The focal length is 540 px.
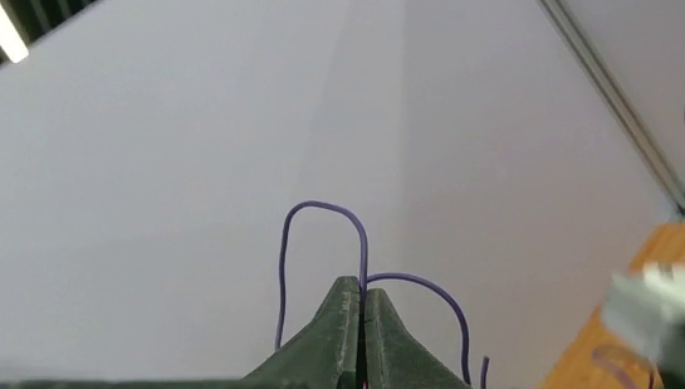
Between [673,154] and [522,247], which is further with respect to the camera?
[673,154]

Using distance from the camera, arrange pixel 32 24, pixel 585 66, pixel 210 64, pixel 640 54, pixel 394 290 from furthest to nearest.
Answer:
pixel 32 24 → pixel 585 66 → pixel 640 54 → pixel 394 290 → pixel 210 64

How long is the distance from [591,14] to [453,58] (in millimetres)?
279

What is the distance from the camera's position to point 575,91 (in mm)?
1042

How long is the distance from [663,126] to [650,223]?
0.652ft

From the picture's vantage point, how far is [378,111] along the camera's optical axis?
896mm

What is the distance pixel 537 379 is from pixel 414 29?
65.8 cm

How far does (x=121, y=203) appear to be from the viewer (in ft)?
2.461

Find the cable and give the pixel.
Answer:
(308, 204)

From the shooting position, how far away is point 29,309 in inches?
27.59

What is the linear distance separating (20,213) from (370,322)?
2.390 ft

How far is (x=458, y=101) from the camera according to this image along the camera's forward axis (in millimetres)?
950

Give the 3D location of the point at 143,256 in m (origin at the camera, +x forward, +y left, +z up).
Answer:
(0.754, 0.273, -0.086)

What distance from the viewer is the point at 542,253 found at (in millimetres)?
983

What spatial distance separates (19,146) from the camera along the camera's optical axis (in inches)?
28.10

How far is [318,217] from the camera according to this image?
33.26 inches

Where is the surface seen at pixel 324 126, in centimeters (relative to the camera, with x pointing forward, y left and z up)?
(86.3, 2.7, 10.5)

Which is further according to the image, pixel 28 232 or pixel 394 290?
pixel 394 290
